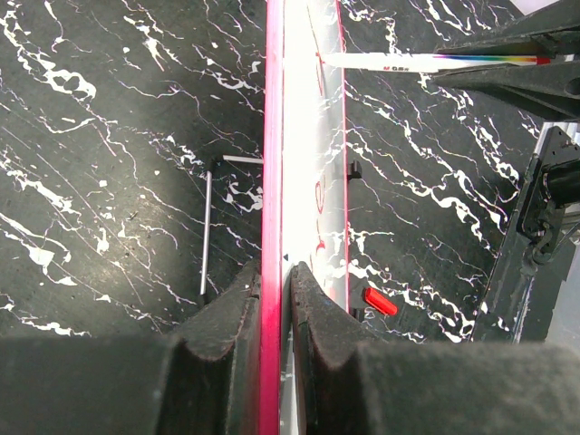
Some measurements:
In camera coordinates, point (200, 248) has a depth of 14.8 in.
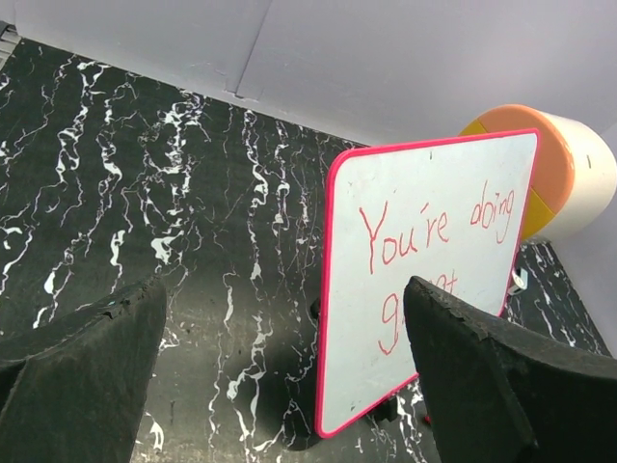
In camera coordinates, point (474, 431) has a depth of 3.7 in.
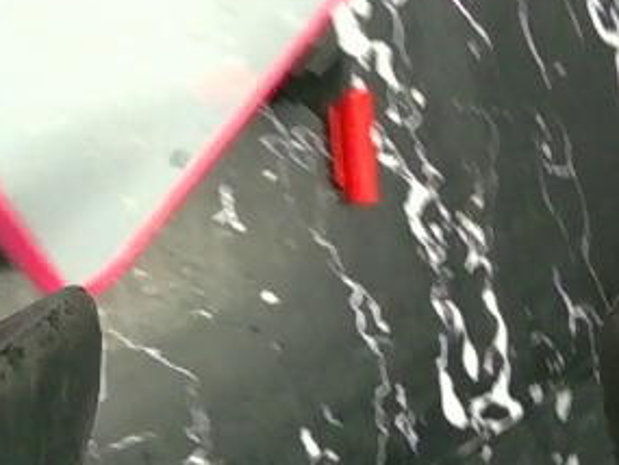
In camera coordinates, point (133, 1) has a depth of 7.3 in.
